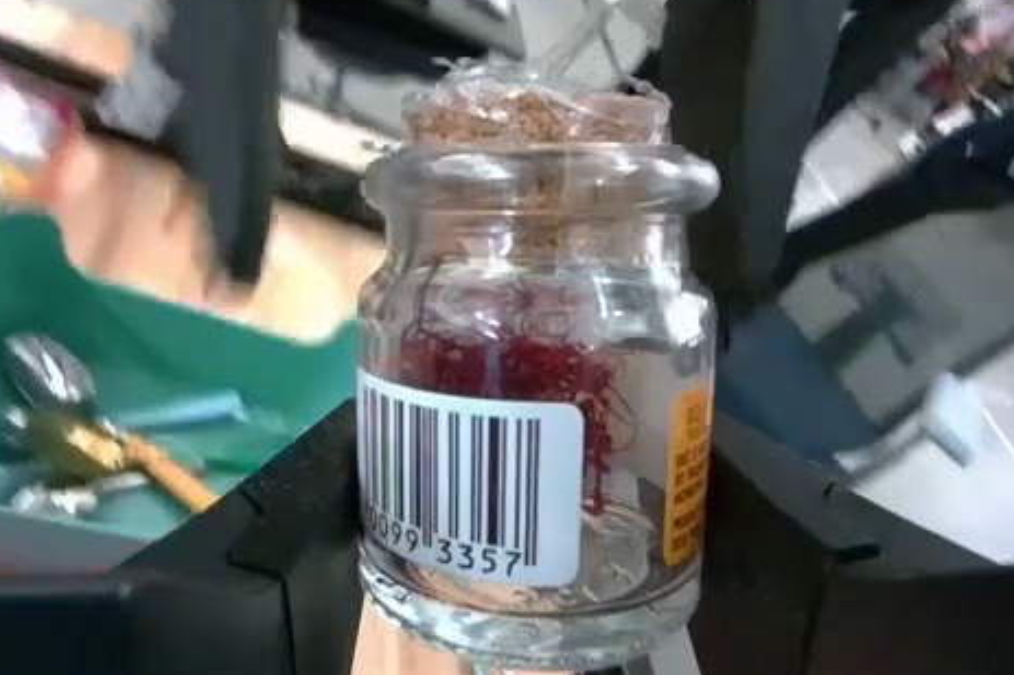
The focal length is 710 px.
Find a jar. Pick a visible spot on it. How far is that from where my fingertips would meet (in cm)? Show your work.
Where the fingertips would meet: at (507, 424), depth ≈ 11.0 cm
Jar: at (535, 307), depth ≈ 6.7 cm
Forward = object depth - fingertip depth = 6.7 - 11.0 = -4.3 cm
Right of the fingertips ≈ -0.1 cm
Down from the fingertips ≈ -1.8 cm
Total distance = sqrt(forward^2 + right^2 + down^2) = sqrt((-4.3)^2 + (-0.1)^2 + (-1.8)^2) = 4.7 cm
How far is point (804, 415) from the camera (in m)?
1.59
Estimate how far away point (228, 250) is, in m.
0.08
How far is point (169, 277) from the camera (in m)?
0.58
